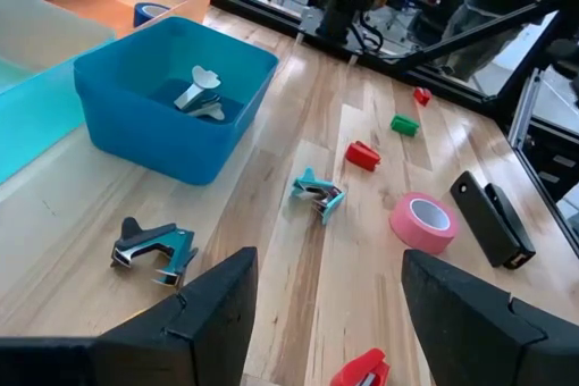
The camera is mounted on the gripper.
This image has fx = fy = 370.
> Seen in this image, does the gripper lie right or left of the dark staple remover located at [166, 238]?
right
> Versus the pink tape, is the dark staple remover further right or further left in the image?
left
> Does moving the gripper forward 30 centimetres result in the fingertips stopping short of the dark staple remover? (Y/N)
N
> moving the gripper 10 centimetres forward: do the fingertips end up past the pink tape? (Y/N)
N
